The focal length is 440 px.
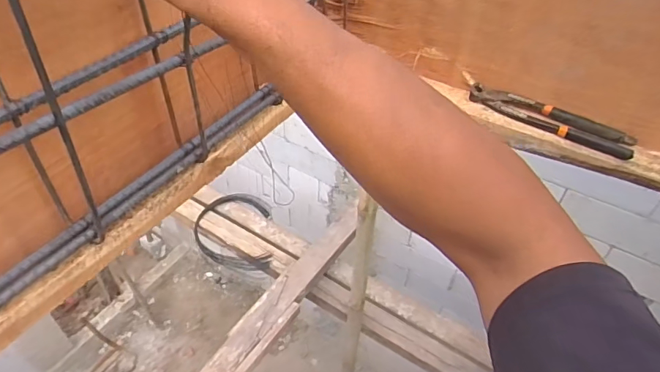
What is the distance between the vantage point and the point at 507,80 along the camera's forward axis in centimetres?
63.6

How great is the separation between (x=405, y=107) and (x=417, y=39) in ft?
1.49

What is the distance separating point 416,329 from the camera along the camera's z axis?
1.86 metres

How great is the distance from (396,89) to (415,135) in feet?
0.10

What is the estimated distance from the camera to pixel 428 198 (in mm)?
263

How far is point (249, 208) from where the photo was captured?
2.31m

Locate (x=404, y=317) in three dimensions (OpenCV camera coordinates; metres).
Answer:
(0.320, 0.566, 1.909)

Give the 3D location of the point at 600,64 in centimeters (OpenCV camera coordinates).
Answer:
(34.7, -15.6, 56.8)

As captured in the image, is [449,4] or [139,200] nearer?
[139,200]

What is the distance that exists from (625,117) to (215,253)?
193.4 cm

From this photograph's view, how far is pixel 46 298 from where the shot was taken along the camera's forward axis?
39.7 cm

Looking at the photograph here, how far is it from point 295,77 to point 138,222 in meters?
0.29

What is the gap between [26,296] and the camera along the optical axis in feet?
1.25

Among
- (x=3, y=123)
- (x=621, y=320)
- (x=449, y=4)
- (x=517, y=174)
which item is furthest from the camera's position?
(x=449, y=4)

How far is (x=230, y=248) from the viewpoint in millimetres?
2190

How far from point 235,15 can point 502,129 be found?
1.522ft

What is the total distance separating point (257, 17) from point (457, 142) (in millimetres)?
135

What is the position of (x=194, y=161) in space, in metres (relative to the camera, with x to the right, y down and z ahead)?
(-0.155, -0.028, 0.505)

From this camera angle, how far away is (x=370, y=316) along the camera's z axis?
187.9cm

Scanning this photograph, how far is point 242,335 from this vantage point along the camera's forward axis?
5.594ft

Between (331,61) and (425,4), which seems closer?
(331,61)

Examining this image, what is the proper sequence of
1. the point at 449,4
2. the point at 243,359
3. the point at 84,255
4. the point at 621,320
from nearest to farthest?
the point at 621,320
the point at 84,255
the point at 449,4
the point at 243,359
